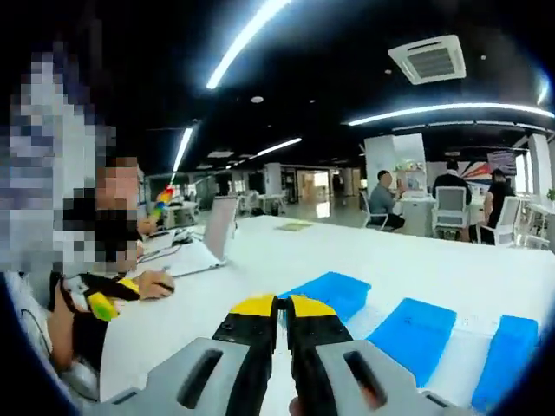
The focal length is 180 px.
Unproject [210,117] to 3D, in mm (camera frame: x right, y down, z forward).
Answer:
(-1467, -1909, 3251)

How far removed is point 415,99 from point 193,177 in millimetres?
5804

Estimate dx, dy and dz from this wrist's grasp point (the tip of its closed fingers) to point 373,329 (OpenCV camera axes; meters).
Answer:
(0.164, 0.174, 0.134)

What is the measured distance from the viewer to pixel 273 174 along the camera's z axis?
498.5 cm

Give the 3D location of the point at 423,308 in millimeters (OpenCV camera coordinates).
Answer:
(262, 181, 224)

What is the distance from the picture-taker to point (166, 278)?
1.389 feet

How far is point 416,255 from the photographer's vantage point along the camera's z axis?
53.6 centimetres

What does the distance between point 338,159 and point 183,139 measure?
4146 millimetres

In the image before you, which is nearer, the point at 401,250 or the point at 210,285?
the point at 210,285

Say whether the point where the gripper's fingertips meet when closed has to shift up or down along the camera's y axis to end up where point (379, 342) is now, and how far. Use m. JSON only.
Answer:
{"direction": "down", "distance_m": 0.166}

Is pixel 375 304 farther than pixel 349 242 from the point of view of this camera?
No

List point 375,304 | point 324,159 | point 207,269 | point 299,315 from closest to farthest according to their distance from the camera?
1. point 299,315
2. point 375,304
3. point 207,269
4. point 324,159

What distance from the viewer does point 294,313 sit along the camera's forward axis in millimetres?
86

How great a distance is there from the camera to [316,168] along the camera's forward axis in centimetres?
477.1

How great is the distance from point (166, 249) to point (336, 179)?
4623 mm

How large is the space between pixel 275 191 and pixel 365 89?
3.46 meters

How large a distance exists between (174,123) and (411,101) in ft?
15.56

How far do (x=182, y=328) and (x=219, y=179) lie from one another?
5174 millimetres

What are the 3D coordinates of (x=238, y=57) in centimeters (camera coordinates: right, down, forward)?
(-52.5, -188.6, 164.7)

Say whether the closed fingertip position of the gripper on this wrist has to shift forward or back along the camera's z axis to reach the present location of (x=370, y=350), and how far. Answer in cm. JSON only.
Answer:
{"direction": "back", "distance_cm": 8.2}

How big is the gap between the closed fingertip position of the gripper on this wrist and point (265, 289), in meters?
0.38

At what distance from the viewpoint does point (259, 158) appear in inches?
197.54

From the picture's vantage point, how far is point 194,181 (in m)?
4.98

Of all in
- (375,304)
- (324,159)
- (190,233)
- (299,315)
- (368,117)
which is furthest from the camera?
(324,159)

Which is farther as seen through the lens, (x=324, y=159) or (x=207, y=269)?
(x=324, y=159)

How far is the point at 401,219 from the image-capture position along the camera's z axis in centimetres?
228.5

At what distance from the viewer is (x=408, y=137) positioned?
3.02 metres
